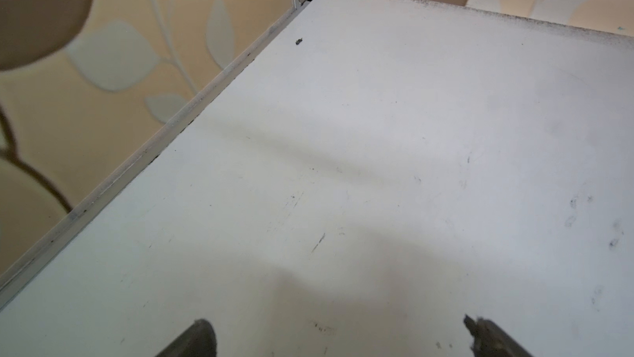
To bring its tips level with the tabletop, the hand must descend 4.8 centimetres.
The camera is 15.4 centimetres above the tabletop.
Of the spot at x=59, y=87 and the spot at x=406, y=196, the spot at x=406, y=196 is lower.
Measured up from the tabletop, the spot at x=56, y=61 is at 4.7 centimetres.
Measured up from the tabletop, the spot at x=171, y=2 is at 4.3 centimetres.
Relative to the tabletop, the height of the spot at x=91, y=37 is 4.9 centimetres.
